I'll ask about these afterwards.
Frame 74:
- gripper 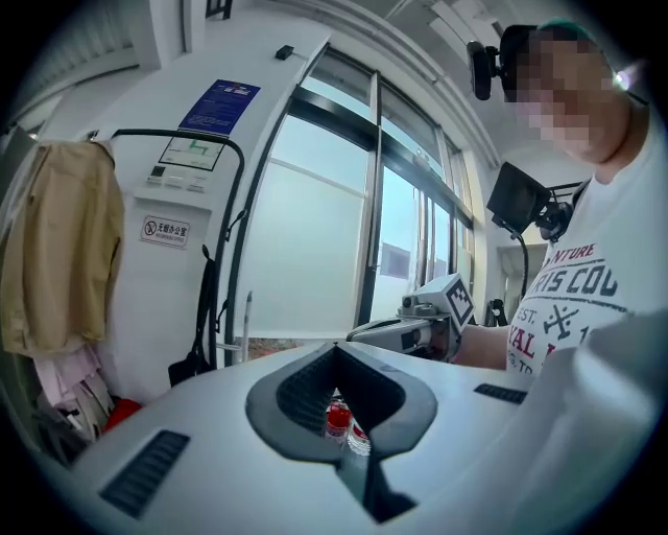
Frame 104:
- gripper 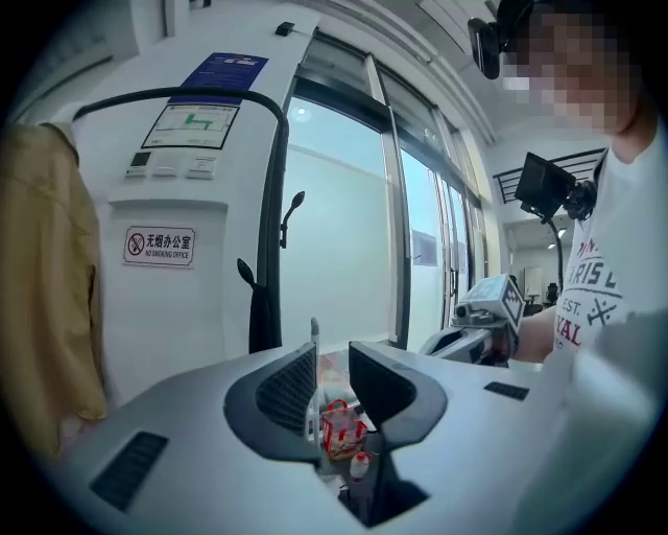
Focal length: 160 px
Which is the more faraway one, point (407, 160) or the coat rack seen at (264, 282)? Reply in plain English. Point (407, 160) sits farther back.
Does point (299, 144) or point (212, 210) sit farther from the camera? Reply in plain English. Looks like point (299, 144).
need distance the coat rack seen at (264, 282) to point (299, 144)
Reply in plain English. Somewhere around 3.4 feet.
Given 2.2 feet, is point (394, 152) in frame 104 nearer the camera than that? Nope
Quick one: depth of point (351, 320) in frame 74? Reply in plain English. Its depth is about 4.3 feet.
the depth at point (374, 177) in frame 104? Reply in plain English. It's roughly 3.8 feet from the lens.
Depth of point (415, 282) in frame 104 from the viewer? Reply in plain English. I'd say 4.2 feet.
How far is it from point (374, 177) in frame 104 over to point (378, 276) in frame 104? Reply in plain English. 2.6 feet
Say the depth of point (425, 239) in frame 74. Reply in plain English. 5.7 feet from the camera.
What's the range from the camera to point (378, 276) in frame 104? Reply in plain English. Point (378, 276) in frame 104 sits about 3.6 feet away.
